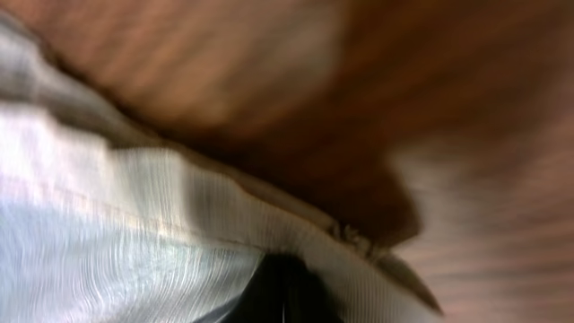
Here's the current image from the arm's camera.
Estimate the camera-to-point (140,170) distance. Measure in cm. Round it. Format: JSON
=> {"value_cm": 9}
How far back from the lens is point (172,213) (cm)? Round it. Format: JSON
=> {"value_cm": 10}
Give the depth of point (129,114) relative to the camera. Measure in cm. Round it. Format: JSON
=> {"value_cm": 9}
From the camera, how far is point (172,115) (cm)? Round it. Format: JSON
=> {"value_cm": 8}
